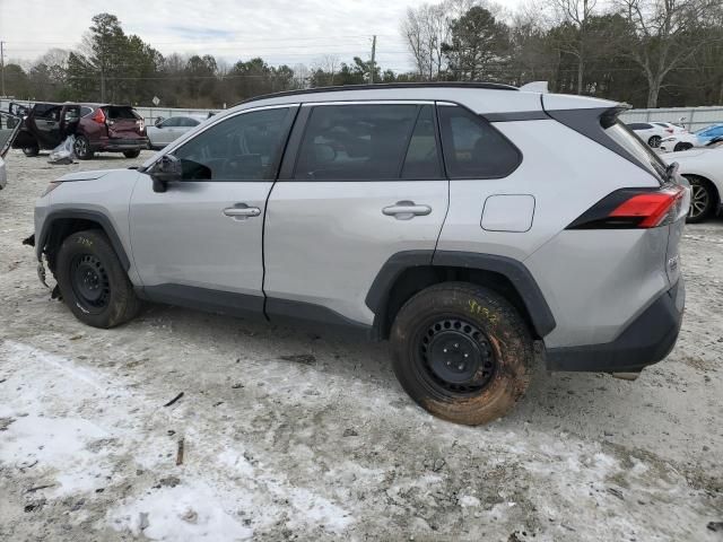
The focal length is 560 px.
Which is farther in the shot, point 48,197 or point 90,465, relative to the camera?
point 48,197

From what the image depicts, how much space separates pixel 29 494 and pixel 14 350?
1.72 metres

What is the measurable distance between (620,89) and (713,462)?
6083 cm

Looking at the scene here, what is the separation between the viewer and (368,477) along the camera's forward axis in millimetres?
2568

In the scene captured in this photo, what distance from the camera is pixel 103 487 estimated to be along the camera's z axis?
97.0 inches

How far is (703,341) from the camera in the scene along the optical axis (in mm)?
4164

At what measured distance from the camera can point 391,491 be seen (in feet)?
8.11

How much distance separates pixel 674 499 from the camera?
2451mm

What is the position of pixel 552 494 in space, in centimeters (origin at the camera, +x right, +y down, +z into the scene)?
(84, 97, 247)

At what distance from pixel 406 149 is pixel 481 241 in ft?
2.19

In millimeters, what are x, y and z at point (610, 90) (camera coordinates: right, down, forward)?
(24864, -17986, 56375)

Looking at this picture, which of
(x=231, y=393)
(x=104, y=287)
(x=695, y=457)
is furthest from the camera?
(x=104, y=287)

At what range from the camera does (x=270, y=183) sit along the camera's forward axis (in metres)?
3.30

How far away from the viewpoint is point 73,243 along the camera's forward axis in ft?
13.6

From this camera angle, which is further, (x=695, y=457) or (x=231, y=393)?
(x=231, y=393)

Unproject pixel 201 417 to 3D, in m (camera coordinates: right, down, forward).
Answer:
(-0.86, 0.78, 3.03)

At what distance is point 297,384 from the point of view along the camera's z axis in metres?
3.41

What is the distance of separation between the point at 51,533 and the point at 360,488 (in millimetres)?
1244

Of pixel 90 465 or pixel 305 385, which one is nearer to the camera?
pixel 90 465

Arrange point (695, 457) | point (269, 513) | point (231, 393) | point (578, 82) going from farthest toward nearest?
point (578, 82) > point (231, 393) > point (695, 457) > point (269, 513)

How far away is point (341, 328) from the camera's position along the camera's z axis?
10.4 ft

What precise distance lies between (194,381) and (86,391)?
0.60 meters

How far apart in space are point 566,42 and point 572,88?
232 inches
